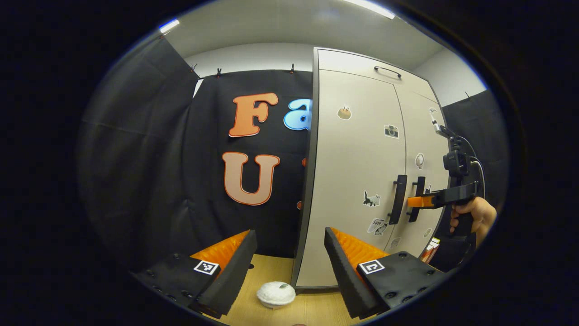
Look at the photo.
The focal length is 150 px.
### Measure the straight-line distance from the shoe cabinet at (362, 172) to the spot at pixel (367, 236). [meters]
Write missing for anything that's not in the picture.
approx. 0.206 metres

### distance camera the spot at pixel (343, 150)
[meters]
approx. 0.327 metres

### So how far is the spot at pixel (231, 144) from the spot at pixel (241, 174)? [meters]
approx. 0.205 metres

